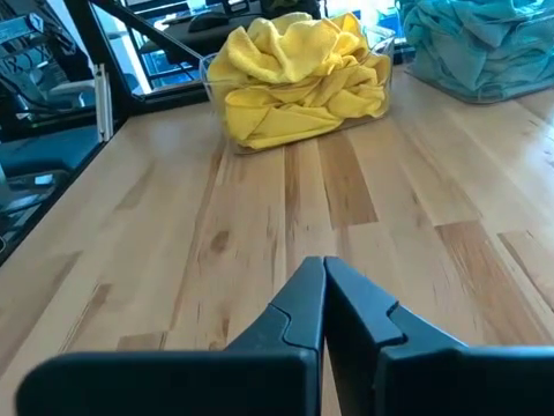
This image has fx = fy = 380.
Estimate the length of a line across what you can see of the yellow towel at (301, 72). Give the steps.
Actual size: about 21.8 cm
Edges: (215, 95), (374, 54)
Size in the image = sqrt((374 - 215)^2 + (95 - 54)^2) = 164 px
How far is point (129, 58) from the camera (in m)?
0.751
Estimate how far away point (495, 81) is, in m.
0.485
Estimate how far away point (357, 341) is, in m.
0.071
